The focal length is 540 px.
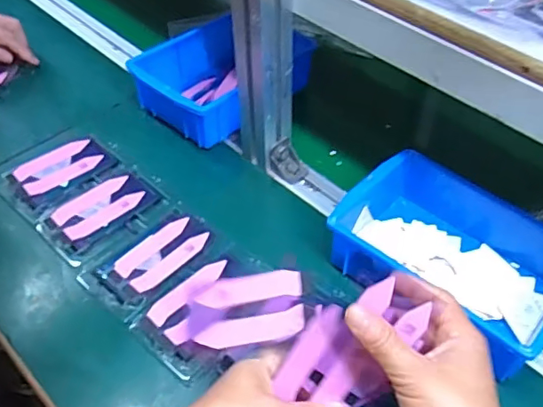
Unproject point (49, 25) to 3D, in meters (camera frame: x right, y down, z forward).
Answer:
(-0.327, -0.263, 0.808)

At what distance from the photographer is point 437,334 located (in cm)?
35.2

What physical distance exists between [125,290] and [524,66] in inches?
14.77

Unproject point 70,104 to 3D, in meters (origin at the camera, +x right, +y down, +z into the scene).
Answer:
(-0.251, -0.124, 0.685)

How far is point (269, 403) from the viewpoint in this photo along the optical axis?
0.35 m

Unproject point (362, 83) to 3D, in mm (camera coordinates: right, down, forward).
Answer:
(148, -196, 869)

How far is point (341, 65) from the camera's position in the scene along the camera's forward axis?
0.86 meters

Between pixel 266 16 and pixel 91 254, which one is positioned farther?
pixel 91 254

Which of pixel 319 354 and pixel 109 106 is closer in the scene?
pixel 319 354

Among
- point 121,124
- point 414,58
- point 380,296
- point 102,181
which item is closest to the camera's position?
point 380,296

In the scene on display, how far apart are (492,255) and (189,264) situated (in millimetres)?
291

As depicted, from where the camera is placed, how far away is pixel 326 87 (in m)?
0.88

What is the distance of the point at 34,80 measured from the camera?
0.71m

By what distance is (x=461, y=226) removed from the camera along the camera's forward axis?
1.761 feet

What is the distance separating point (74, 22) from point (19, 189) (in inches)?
14.13

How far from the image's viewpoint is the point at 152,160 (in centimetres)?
60.4

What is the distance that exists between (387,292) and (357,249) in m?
0.13

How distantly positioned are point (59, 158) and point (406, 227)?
379mm

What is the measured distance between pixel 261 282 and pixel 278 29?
0.24 m

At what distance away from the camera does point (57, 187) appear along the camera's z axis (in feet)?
1.89

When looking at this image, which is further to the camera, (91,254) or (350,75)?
(350,75)

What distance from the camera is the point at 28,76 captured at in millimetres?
712

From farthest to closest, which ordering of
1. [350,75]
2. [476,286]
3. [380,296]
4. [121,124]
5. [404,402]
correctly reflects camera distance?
[350,75]
[121,124]
[476,286]
[380,296]
[404,402]
